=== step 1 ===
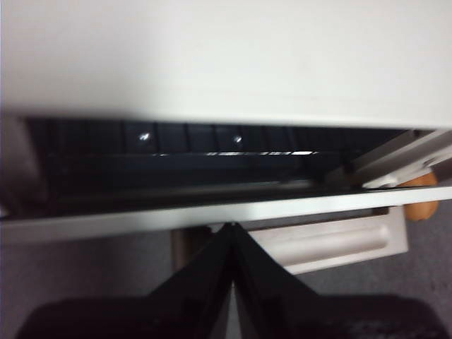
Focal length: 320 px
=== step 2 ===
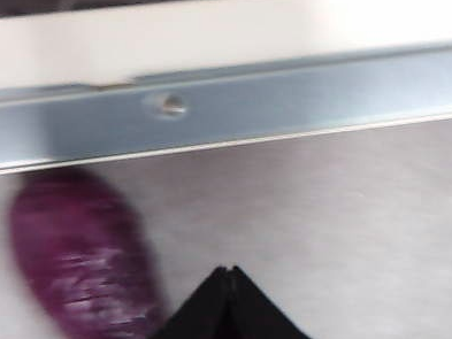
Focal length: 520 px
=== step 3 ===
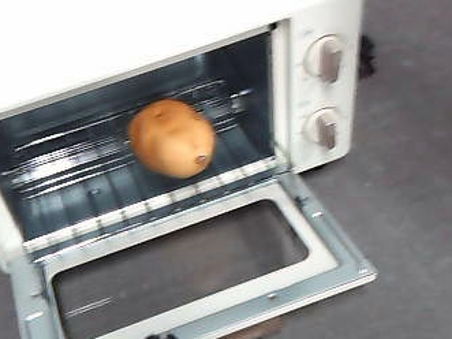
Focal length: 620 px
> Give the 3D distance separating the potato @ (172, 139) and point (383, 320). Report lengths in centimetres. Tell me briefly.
Somewhere around 23.6 cm.
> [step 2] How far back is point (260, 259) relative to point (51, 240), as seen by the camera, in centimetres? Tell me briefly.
Roughly 5.3 cm farther from the camera.
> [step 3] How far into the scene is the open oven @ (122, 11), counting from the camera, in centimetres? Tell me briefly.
Maybe 54.7 cm.
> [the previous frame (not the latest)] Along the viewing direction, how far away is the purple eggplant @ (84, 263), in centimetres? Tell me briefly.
It's roughly 17.7 cm from the lens.
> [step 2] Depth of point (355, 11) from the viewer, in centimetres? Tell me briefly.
Depth: 15.6 cm.
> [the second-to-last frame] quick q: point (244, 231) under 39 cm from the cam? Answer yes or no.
yes
